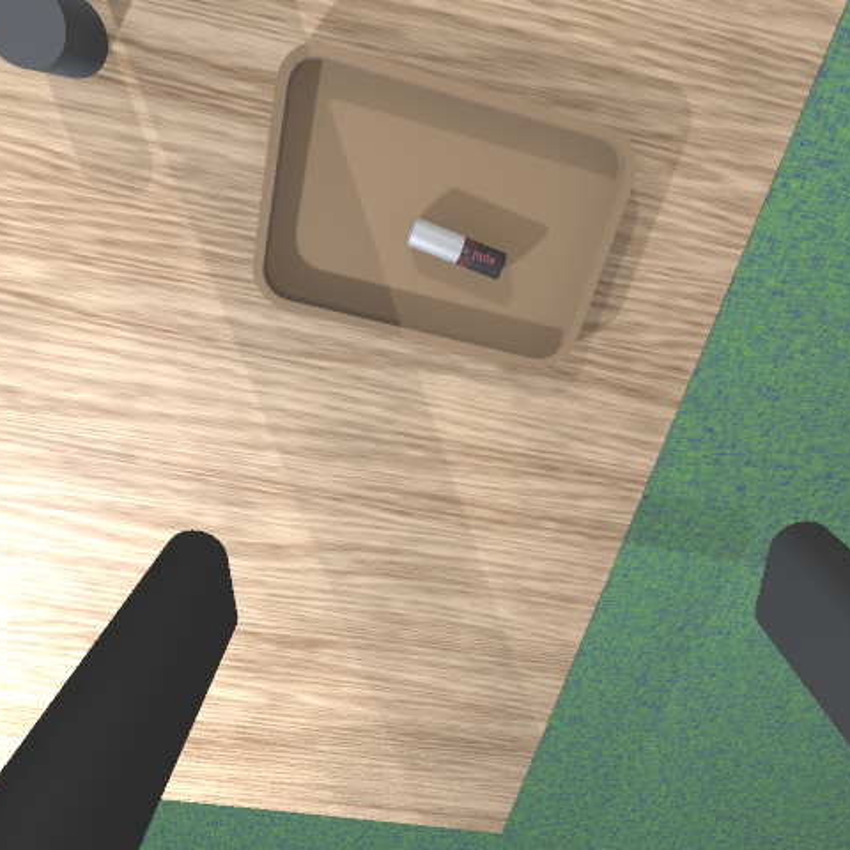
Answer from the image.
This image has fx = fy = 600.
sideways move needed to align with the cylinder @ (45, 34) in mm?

166 left

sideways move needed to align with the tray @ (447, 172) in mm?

2 left

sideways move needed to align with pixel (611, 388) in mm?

97 right

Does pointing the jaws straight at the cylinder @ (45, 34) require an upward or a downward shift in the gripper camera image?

up

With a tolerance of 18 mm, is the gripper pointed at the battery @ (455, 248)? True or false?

False

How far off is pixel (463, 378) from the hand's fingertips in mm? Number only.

256

